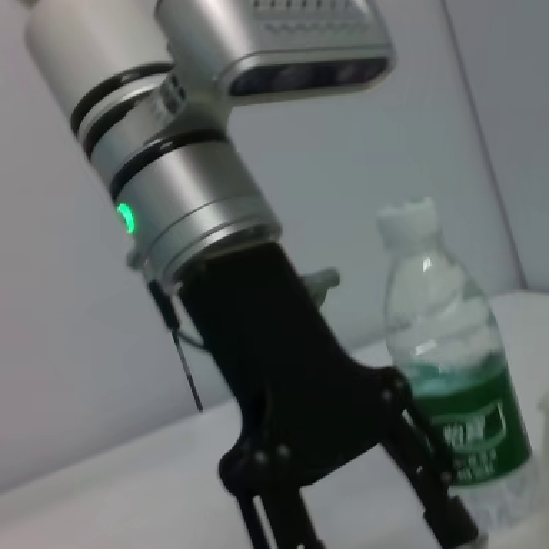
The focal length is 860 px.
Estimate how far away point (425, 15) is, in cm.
88.9
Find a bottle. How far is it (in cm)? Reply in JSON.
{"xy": [455, 381], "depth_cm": 44.1}
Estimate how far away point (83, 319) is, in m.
0.809
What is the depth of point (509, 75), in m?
0.836
